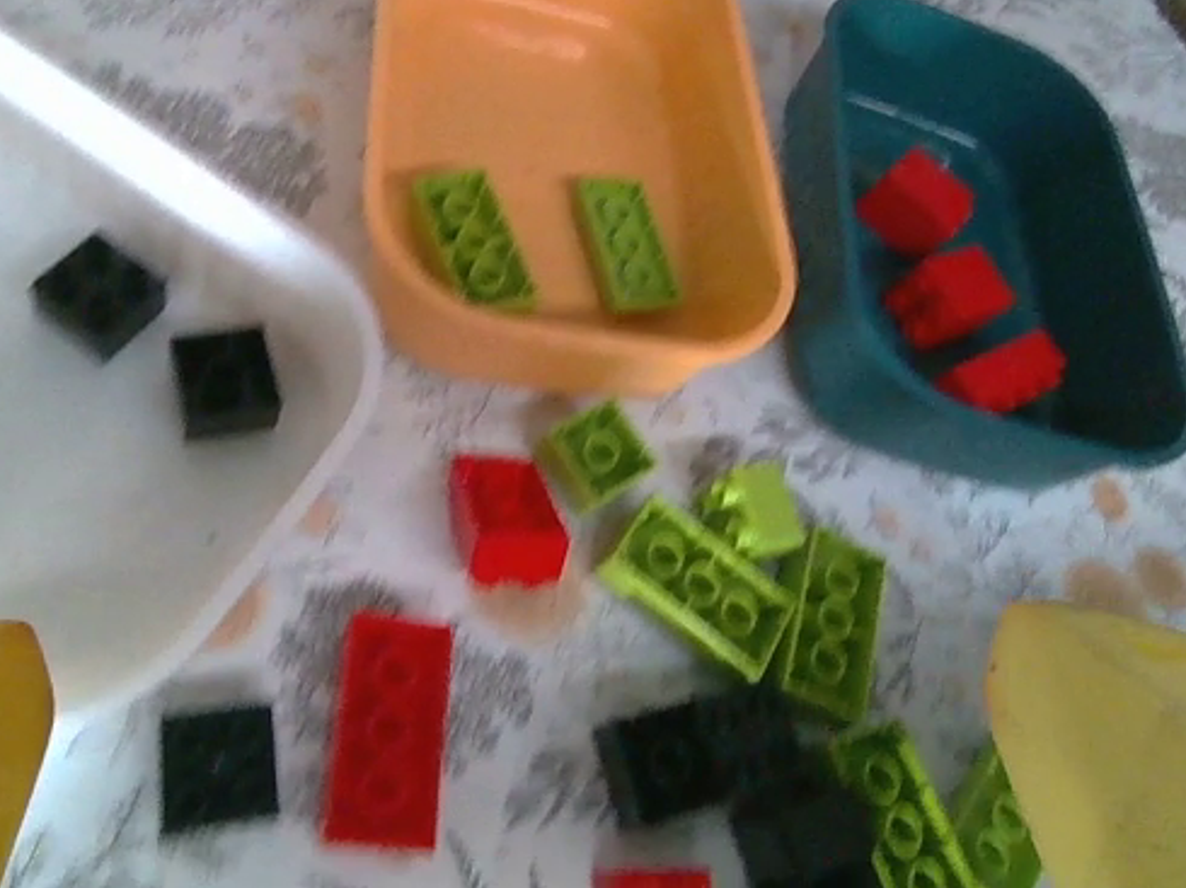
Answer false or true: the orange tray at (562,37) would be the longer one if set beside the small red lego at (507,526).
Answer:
true
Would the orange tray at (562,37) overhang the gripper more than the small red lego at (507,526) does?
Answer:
yes
